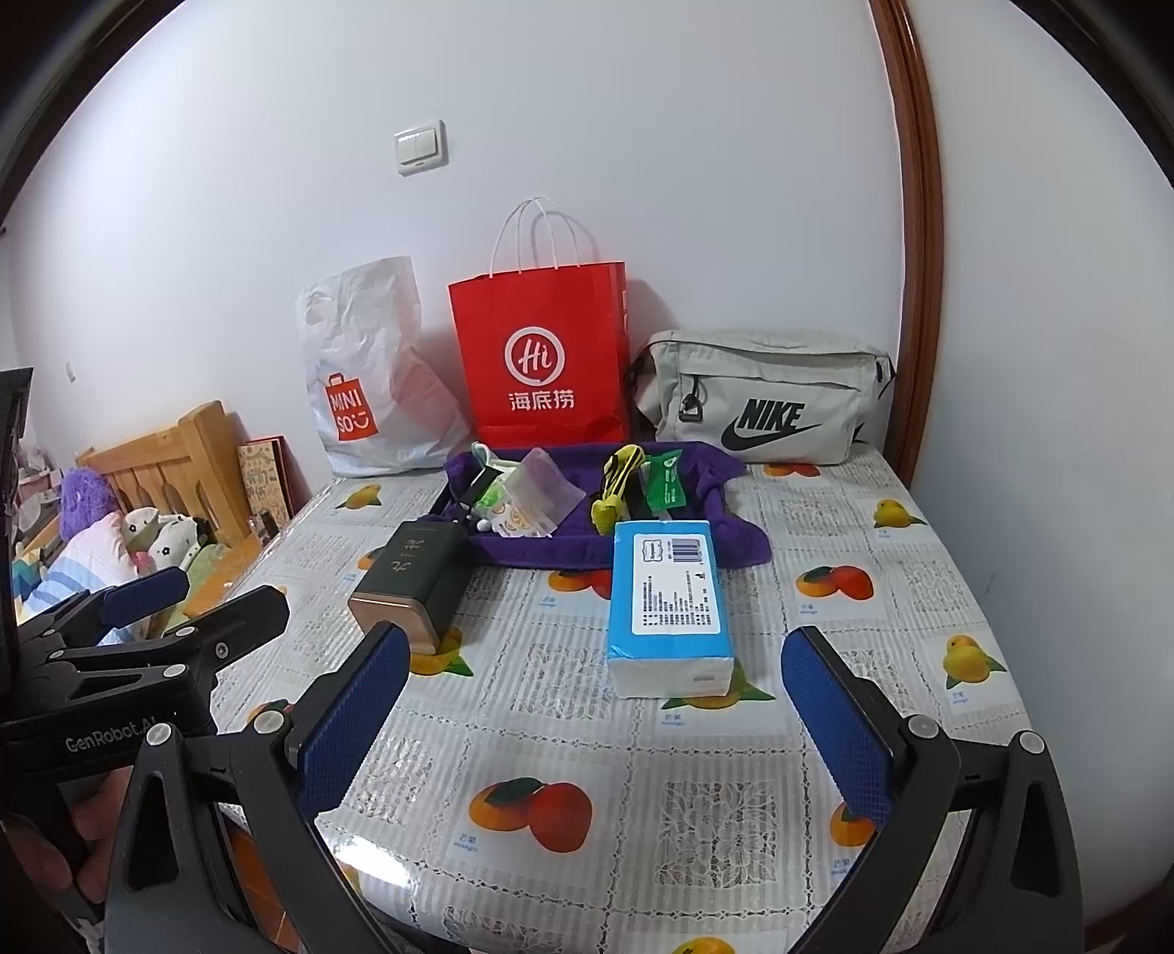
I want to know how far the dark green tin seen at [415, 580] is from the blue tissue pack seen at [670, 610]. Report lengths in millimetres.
216 millimetres.
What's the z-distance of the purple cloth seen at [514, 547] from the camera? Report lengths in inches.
17.7 inches.
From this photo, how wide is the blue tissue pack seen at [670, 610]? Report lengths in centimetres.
8.7 centimetres.
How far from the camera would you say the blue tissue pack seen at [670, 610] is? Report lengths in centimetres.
32.5 centimetres.
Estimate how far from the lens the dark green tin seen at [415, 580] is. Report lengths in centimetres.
36.6 centimetres.
